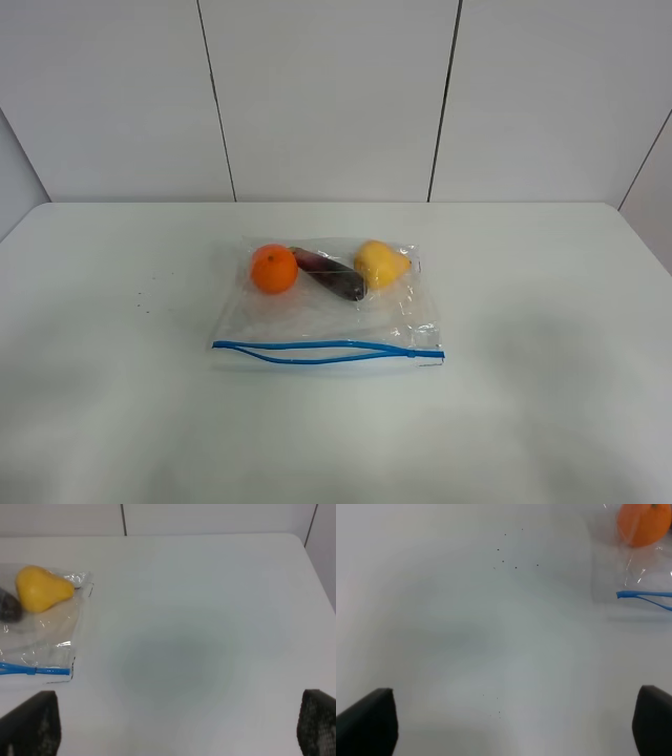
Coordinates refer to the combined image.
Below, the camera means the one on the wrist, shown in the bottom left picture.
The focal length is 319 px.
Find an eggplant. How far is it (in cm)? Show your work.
Pixel: (10, 606)
Opposite edges: (11, 595), (11, 622)
Size in the image = 622 - 595 = 27 px
Actual size ≈ 4.5 cm
Depth = focal length * actual size / size in the image = 319 * 4.5 / 27 = 53.2 cm
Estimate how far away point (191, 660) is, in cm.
46.2
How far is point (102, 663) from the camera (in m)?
0.461
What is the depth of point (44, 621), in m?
0.515
